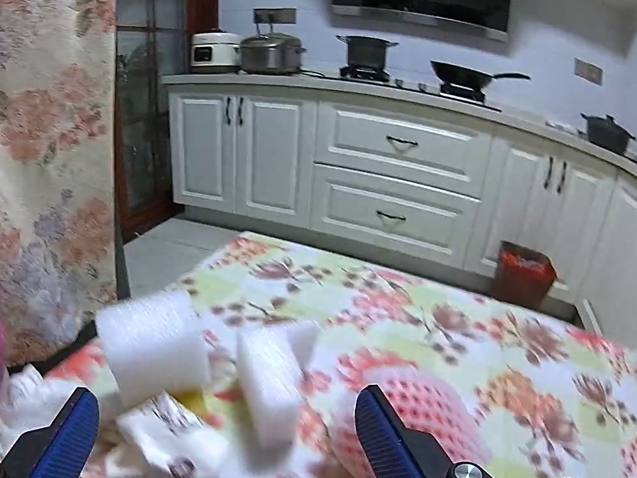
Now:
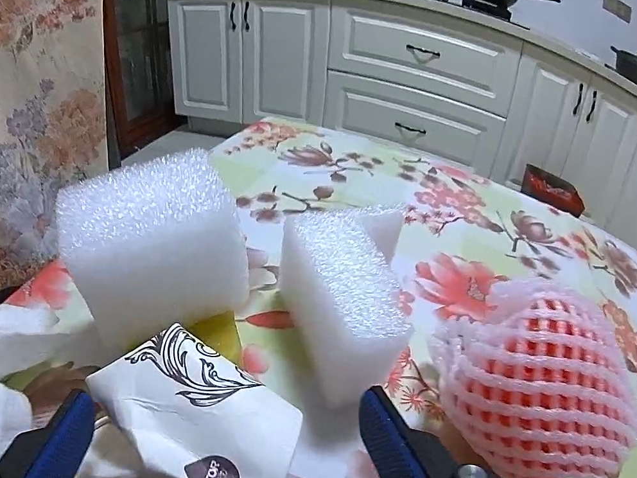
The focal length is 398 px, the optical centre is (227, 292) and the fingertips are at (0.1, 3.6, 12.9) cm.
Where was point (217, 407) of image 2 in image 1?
[187, 437]
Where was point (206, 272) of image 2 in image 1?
[183, 366]
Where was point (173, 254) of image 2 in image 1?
[164, 356]
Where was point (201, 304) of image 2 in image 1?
[181, 384]
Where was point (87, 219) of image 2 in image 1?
[115, 334]
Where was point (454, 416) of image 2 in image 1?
[341, 457]
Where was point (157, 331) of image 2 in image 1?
[154, 395]
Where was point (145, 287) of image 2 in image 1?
[149, 373]
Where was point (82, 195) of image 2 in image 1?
[111, 317]
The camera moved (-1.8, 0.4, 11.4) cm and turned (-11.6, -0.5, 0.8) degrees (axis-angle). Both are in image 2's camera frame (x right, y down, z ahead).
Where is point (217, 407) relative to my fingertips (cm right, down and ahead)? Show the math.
In image 1: (187, 437)
Lens distortion: too large to triangulate
Estimated depth ≈ 10.8 cm
Right of the camera = (x − centre x) × depth ÷ focal length = (217 − 227) × 10.8 ÷ 398 = -0.3 cm
Down from the camera = (y − centre y) × depth ÷ focal length = (407 − 292) × 10.8 ÷ 398 = 3.1 cm
Offset = (right, down, depth) − fingertips = (-0.3, 3.1, 10.8) − (0.1, 3.6, 12.9) = (-0.4, -0.5, -2.1) cm
If I closed now, would that point be between the fingertips? yes
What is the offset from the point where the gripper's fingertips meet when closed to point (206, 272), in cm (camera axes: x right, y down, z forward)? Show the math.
In image 1: (183, 366)
Lens distortion: too large to triangulate
Estimated depth ≈ 14.3 cm
Right of the camera = (x − centre x) × depth ÷ focal length = (206 − 227) × 14.3 ÷ 398 = -0.8 cm
Down from the camera = (y − centre y) × depth ÷ focal length = (272 − 292) × 14.3 ÷ 398 = -0.7 cm
Offset = (right, down, depth) − fingertips = (-0.8, -0.7, 14.3) − (0.1, 3.6, 12.9) = (-0.9, -4.3, 1.4) cm
If I closed now, would that point be between the fingertips? no
